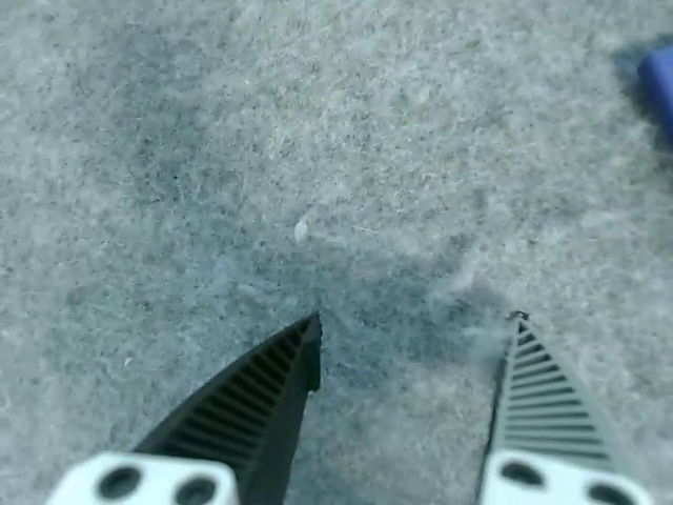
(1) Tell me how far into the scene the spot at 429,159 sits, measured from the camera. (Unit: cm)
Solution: roughly 14.2 centimeters
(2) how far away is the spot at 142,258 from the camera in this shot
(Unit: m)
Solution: roughly 0.159 meters
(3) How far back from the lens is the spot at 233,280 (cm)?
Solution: roughly 15.1 centimeters
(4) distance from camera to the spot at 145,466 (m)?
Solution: roughly 0.073 meters
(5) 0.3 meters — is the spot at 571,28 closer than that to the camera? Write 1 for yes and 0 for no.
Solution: 1
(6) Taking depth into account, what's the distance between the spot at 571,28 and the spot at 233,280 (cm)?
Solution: roughly 12.5 centimeters
